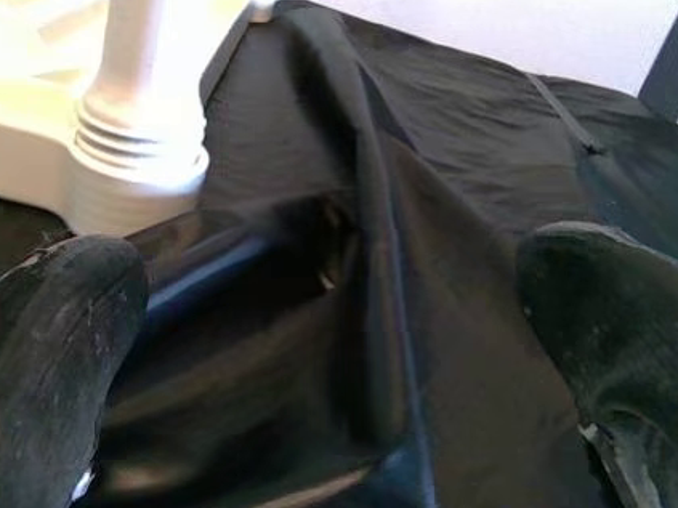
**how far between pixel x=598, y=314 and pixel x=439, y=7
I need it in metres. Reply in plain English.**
The estimated distance from pixel x=439, y=7 to pixel x=598, y=314 is 0.826 m.

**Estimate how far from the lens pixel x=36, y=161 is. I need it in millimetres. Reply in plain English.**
Pixel x=36, y=161 is at a depth of 247 mm.

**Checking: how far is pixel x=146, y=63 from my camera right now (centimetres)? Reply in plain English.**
Relative to the camera, pixel x=146, y=63 sits at a depth of 21.9 cm.

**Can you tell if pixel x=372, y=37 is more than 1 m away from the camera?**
no

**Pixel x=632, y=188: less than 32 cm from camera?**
no

